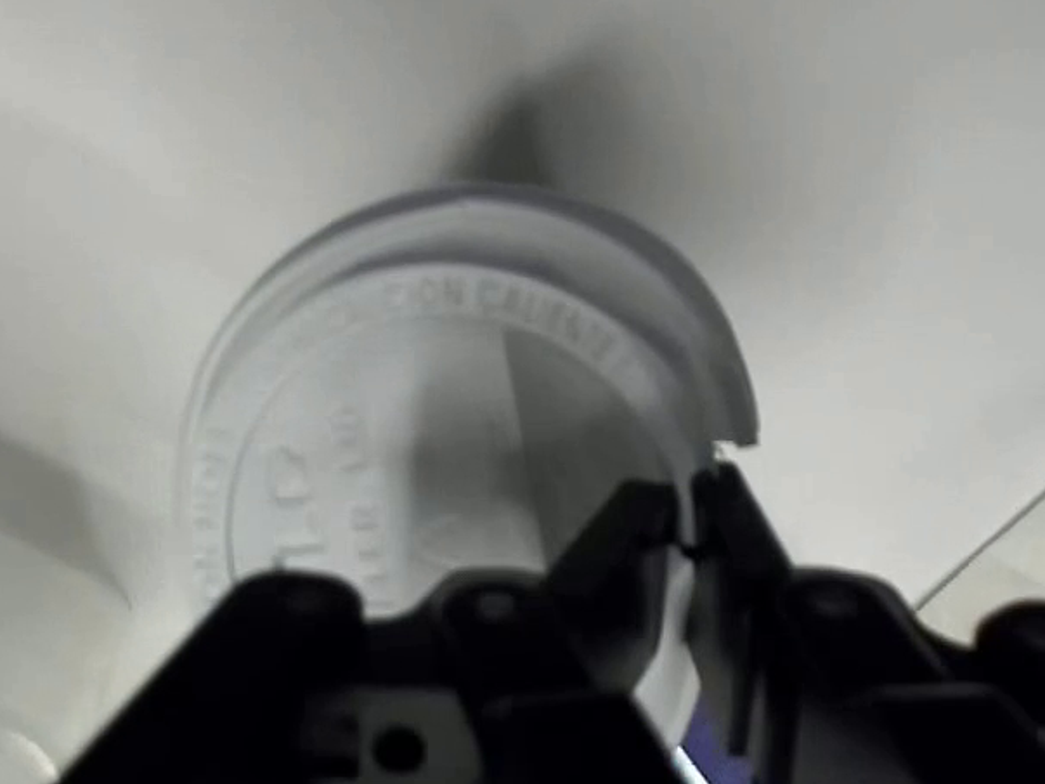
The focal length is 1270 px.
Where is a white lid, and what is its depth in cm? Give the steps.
Location: (389, 444)
Edge pixels: (178, 470), (718, 309)
Span in pixels = √((718 - 178)² + (470 - 309)²) = 563 px
Physical span ≈ 8.8 cm
Depth = focal length × physical span / span in pixels = 1270 × 8.8 / 563 = 19.9 cm
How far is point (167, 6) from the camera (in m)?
0.325
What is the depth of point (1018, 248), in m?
0.319
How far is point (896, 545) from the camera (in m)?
0.336
